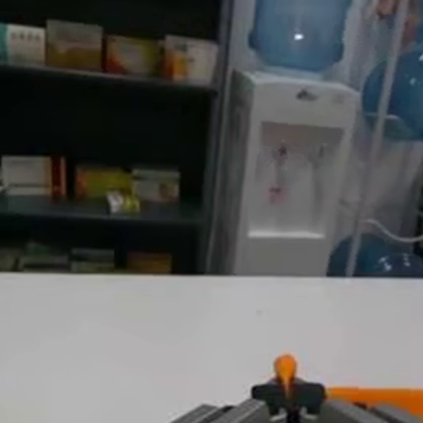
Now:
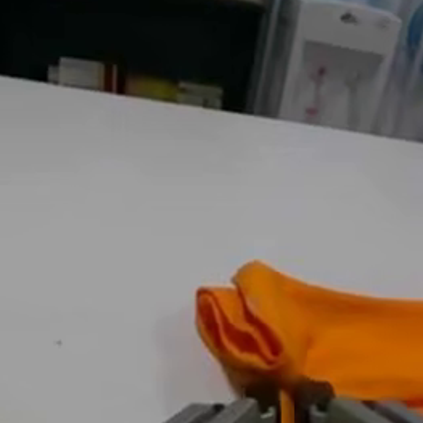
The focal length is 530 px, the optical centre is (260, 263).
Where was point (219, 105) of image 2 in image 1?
[177, 189]
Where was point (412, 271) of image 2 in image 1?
out of view
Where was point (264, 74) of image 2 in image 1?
[221, 155]
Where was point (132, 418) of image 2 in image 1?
out of view
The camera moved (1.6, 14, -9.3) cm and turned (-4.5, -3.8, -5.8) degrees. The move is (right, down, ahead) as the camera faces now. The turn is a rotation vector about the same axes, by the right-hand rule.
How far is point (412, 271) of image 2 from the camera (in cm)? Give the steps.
In image 1: out of view, so can't triangulate
Depth by eye ≈ 33.7 cm
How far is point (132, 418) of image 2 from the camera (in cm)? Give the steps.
In image 1: out of view, so can't triangulate
Depth by eye ≈ 20.0 cm
